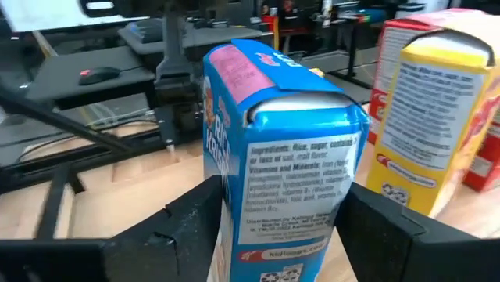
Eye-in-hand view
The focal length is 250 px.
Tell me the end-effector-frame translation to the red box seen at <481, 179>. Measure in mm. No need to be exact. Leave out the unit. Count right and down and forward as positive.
[166, 41, 77]
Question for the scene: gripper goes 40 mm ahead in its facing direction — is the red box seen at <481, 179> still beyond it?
Yes.
